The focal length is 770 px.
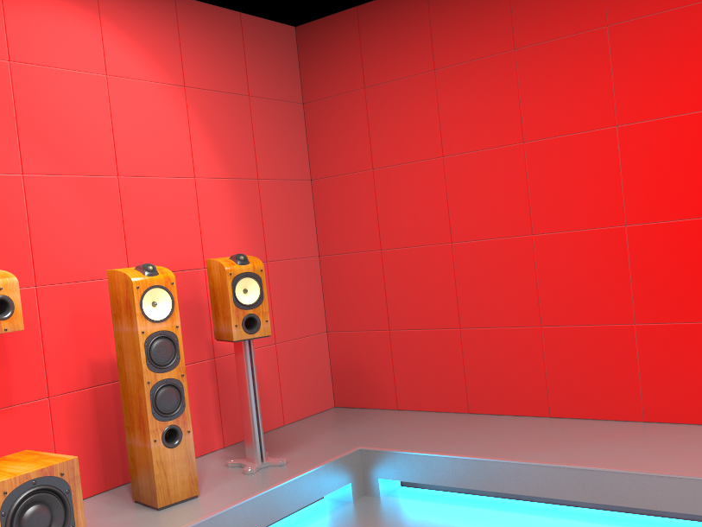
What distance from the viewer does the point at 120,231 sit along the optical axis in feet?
12.5

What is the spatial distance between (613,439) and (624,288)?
0.77m

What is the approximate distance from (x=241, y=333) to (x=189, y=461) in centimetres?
65

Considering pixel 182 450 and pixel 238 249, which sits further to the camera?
pixel 238 249

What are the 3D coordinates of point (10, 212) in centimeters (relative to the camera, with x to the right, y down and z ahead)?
(-148, -22, 337)

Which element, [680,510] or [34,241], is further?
[34,241]

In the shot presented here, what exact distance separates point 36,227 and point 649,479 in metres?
2.84

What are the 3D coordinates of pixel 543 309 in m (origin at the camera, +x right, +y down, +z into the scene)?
(1.04, 0.25, 4.12)

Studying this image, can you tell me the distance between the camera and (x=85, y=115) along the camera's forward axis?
3.70 meters

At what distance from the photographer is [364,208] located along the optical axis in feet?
15.7

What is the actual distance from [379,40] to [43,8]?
75.2 inches

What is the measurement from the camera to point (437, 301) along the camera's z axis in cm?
452

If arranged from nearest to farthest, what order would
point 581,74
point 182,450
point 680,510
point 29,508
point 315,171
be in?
point 29,508 < point 680,510 < point 182,450 < point 581,74 < point 315,171

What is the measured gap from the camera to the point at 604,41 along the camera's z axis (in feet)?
12.5

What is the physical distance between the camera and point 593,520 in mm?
3274

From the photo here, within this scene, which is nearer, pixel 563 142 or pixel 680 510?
pixel 680 510

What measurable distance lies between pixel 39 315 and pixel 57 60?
1.19 m

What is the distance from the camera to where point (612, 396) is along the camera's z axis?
3928 millimetres

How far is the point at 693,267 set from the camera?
12.0ft

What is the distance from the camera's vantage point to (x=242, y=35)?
4.61 m

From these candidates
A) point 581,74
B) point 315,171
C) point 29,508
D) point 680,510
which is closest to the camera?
point 29,508

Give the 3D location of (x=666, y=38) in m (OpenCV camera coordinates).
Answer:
(1.51, -1.08, 3.65)

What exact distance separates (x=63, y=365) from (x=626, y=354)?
2740mm
